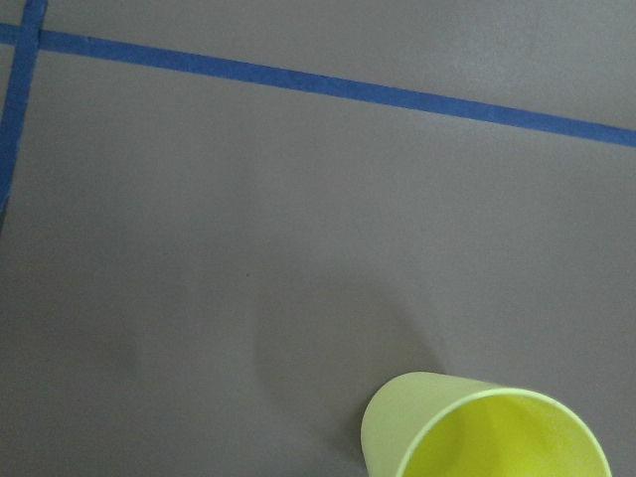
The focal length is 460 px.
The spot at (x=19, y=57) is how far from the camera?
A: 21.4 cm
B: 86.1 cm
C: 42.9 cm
A

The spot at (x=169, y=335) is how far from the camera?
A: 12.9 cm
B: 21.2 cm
B

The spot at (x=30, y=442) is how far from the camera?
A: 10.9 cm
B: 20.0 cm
B

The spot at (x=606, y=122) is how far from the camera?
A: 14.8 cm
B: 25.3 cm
B

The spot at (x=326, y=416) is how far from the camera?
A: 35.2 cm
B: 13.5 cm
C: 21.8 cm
C

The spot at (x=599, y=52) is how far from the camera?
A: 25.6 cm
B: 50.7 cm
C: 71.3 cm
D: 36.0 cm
A

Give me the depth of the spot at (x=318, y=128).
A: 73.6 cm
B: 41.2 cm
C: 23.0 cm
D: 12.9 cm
C

